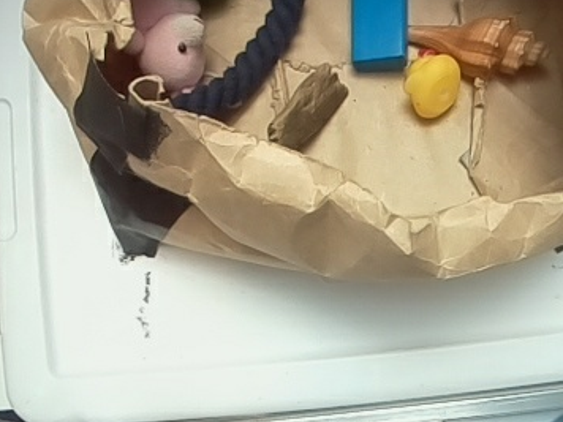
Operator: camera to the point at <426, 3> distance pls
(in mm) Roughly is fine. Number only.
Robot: 310
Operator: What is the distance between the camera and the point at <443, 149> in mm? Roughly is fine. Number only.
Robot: 296
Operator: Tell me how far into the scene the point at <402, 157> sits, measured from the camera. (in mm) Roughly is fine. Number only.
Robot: 298
